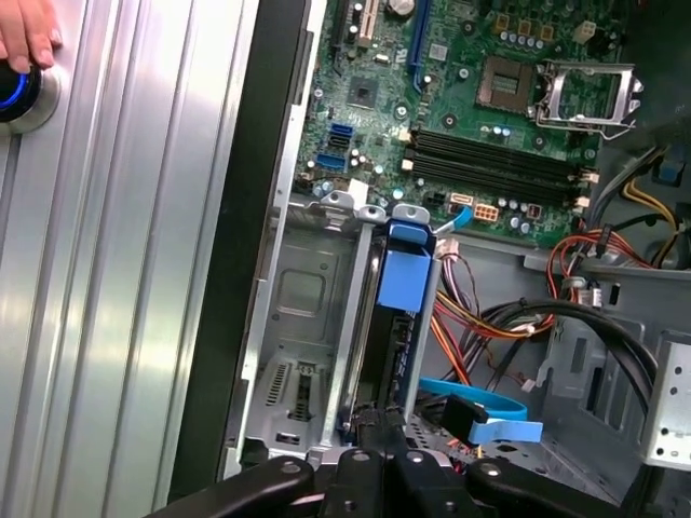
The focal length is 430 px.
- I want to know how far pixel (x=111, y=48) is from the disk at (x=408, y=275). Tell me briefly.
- Around 31.1 cm.
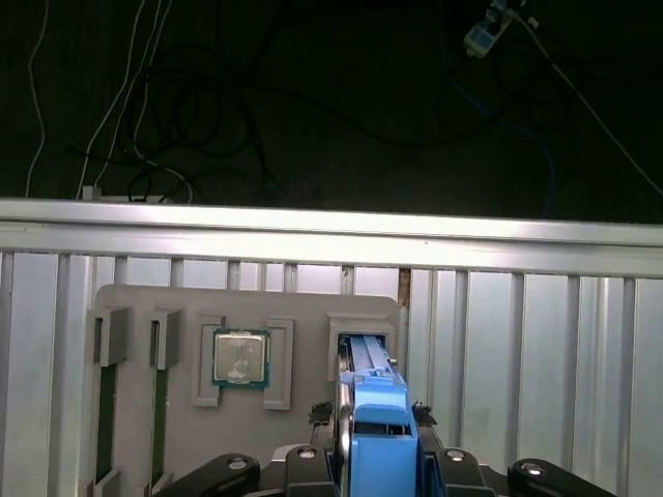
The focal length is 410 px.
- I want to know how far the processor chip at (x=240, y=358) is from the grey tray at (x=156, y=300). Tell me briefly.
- Around 7.0 cm.
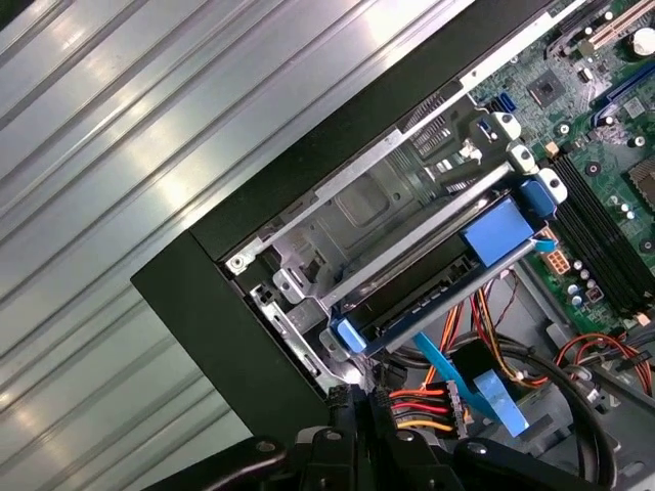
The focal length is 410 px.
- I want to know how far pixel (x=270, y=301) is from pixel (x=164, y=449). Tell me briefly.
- Around 27.2 cm.
